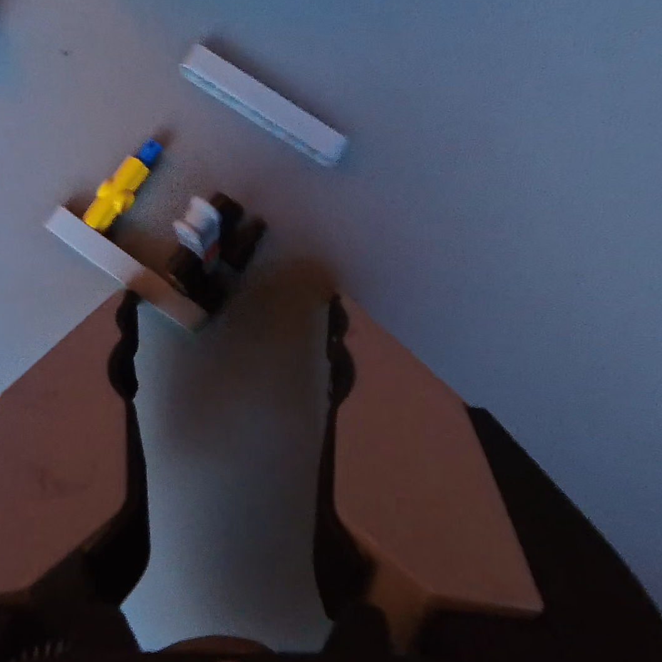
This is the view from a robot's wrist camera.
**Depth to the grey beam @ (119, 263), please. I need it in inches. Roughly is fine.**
6 inches.

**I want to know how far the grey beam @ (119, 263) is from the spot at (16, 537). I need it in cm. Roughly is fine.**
9 centimeters.

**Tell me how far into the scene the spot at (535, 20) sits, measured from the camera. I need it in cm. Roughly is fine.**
18 centimeters.

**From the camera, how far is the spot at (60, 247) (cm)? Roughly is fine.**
14 centimeters.

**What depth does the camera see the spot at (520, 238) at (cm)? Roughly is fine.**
18 centimeters.

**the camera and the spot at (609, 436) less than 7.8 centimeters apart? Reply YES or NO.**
NO.

